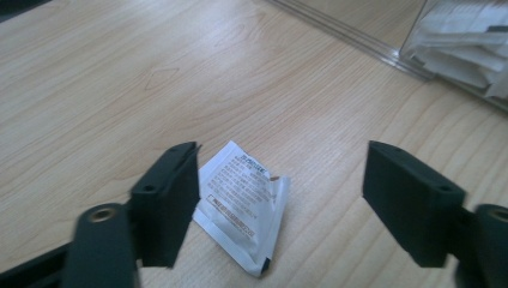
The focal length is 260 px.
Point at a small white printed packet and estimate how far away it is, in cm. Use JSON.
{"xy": [242, 203], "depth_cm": 14.8}
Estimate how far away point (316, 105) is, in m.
0.182
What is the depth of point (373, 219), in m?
0.140
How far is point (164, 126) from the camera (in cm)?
17.9
